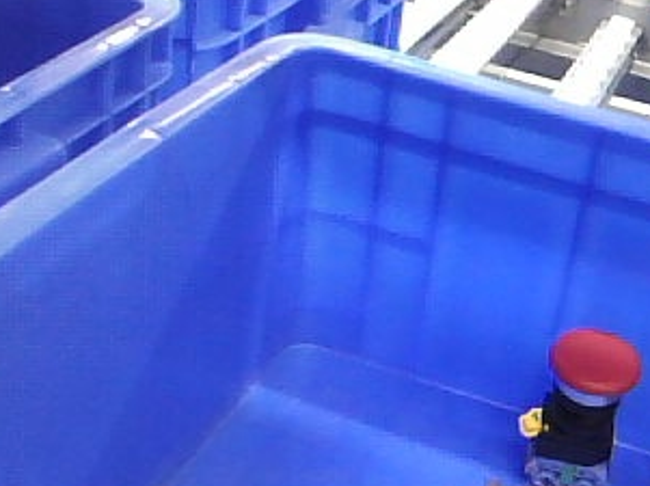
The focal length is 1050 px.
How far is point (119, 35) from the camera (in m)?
0.414
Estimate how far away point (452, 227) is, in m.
0.460
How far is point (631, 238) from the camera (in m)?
0.436
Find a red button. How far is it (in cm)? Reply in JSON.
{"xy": [599, 363], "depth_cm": 42.3}
